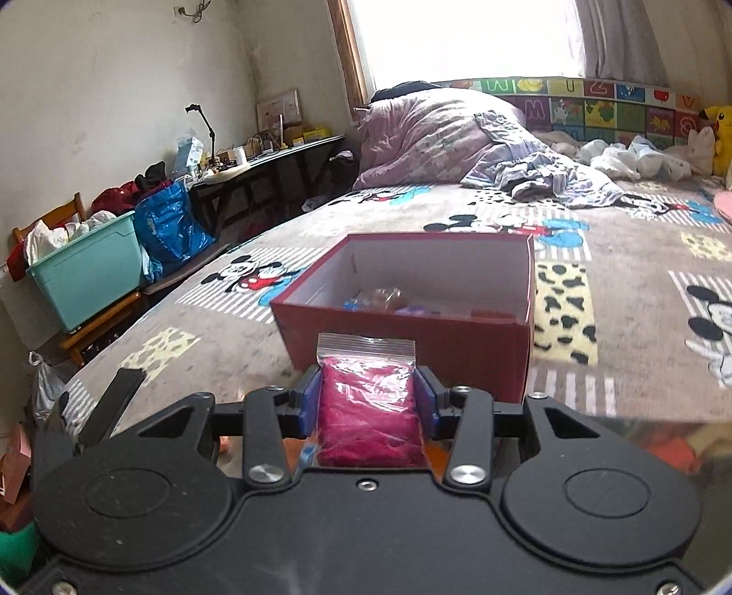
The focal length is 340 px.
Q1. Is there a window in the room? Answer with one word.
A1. Yes

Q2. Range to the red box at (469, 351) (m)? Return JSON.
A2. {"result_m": 0.28}

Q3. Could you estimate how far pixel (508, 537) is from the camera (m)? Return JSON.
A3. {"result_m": 0.04}

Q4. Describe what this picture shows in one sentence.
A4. A black gripper holds a clear bag with bright pink contents in front of an open box on a bed with a cartoon-print cover, in a cluttered bedroom with a desk and a window.

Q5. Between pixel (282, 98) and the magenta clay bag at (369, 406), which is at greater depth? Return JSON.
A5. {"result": "pixel (282, 98)"}

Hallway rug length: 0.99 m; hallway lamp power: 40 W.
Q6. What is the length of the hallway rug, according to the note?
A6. 0.99 m

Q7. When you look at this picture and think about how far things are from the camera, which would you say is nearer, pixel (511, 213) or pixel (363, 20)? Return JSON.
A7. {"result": "pixel (511, 213)"}

